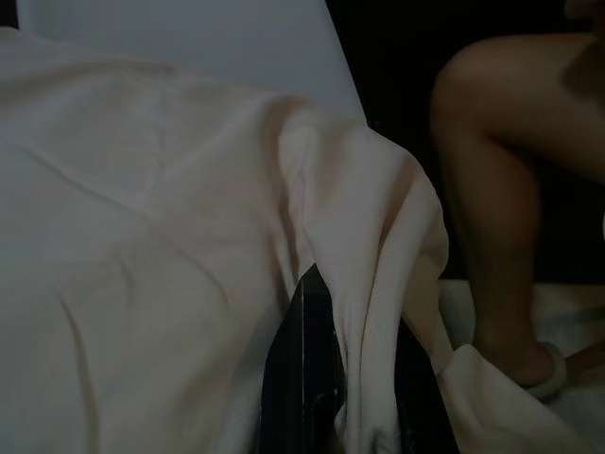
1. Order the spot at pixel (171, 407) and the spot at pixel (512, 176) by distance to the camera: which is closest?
the spot at pixel (171, 407)
